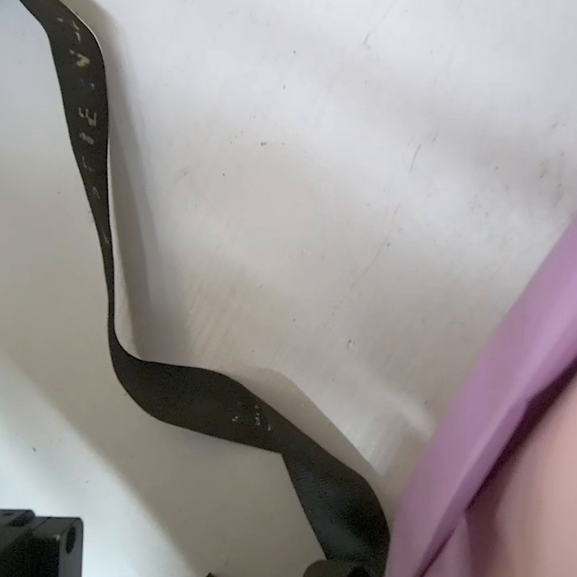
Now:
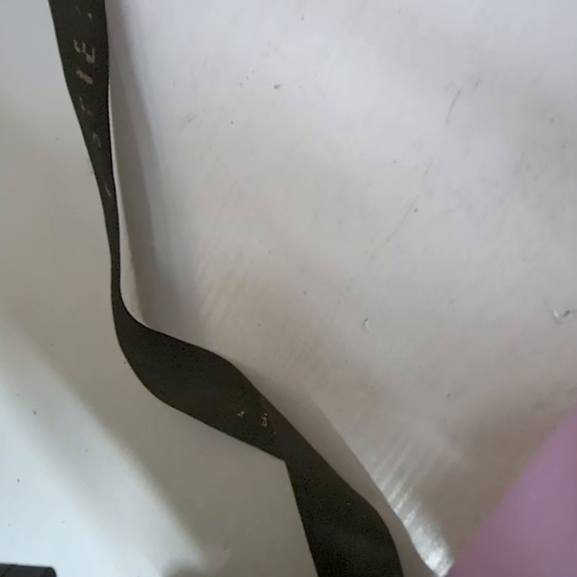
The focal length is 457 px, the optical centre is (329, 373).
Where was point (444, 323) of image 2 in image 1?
[417, 340]
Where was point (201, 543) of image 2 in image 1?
[198, 566]
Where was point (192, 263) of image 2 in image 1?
[189, 299]
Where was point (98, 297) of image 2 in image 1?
[95, 335]
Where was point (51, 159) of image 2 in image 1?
[53, 211]
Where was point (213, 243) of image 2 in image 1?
[208, 280]
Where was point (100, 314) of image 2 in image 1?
[96, 351]
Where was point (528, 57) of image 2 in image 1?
[474, 118]
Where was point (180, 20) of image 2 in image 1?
[175, 89]
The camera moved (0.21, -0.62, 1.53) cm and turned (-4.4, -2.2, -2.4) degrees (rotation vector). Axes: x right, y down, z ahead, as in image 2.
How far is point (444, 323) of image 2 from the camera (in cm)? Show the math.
Match in image 1: (417, 340)
Lens distortion: small
Without the rotation = (417, 340) rotated by (4.4, 2.2, 2.4) degrees = (438, 308)
Shift in y = 308 - 323 = -15 px
Pixels from centre = 308 - 373 = -65 px
Depth = (focal length × move down - pixels from centre × move ahead) / shift = (457 × (-0.62) - (-65) × 1.53) / (-15) = (-283.34 - (-99.45)) / (-15) = -183.89 / (-15) = 12.3 cm
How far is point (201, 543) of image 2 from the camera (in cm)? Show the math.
Match in image 1: (198, 566)
Lens distortion: small, but non-square pixels can throw off triangulation
Depth ≈ 18.6 cm
